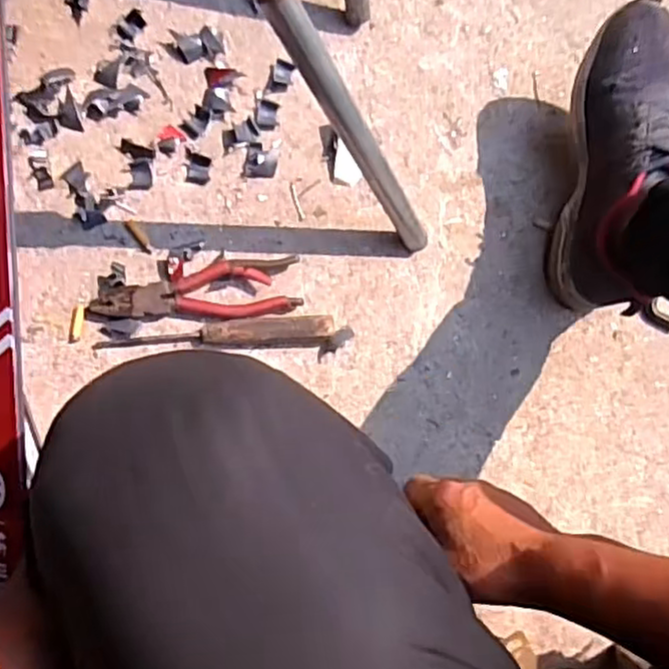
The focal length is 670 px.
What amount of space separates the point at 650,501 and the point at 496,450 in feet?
0.58

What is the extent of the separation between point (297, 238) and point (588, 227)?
277 millimetres

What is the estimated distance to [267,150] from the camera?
663 millimetres

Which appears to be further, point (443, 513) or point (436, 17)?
point (436, 17)

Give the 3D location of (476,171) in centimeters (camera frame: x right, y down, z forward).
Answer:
(14.6, -16.8, 69.3)

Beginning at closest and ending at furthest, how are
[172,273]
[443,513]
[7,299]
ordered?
[7,299]
[443,513]
[172,273]

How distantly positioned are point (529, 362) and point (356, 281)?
19.8 cm

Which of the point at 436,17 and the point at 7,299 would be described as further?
the point at 436,17

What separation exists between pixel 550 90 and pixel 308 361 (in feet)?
1.24

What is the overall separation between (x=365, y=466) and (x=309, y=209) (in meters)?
0.46

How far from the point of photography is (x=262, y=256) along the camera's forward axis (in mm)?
659

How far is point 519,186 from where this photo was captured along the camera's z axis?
698 millimetres

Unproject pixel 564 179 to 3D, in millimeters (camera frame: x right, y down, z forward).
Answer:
(237, -160, 693)

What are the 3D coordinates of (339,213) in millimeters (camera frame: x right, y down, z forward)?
(5, -121, 676)

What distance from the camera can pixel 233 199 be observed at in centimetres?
66.4

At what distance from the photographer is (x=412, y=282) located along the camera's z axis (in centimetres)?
68.1

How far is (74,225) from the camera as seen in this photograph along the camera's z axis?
0.65m

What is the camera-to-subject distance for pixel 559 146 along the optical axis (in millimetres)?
695

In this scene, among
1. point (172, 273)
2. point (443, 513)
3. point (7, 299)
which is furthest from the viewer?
point (172, 273)

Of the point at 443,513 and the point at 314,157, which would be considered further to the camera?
the point at 314,157

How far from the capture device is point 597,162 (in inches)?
24.38

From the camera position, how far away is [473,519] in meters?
0.43

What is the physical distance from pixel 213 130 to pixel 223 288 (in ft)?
0.51
